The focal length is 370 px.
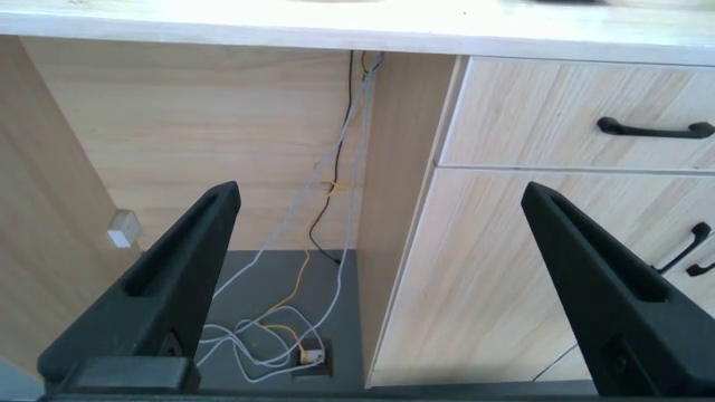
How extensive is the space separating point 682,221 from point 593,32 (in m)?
0.406

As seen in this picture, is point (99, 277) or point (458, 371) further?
point (99, 277)

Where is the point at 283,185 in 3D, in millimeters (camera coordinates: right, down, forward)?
(-201, -69, 1035)

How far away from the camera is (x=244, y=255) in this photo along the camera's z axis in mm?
1199

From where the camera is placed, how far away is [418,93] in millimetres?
473

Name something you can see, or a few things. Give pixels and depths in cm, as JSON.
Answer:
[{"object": "tabletop", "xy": [334, 17], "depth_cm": 33.5}]

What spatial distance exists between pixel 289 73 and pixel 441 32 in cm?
53.3

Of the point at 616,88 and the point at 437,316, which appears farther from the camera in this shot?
the point at 437,316

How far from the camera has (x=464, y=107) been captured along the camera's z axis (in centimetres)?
37.8

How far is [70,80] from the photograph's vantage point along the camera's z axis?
2.579 feet

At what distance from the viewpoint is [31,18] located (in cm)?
31.2

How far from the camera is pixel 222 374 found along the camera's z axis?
0.996 meters

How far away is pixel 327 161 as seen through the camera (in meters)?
0.973

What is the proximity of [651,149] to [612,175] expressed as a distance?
0.166 ft

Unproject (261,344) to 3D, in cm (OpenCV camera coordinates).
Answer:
(-26.1, 37.6, 104.3)

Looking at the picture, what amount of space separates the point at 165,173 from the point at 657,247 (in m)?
1.087

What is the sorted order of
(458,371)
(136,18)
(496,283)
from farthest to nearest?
(458,371) > (496,283) > (136,18)

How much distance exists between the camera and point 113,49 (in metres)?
0.746
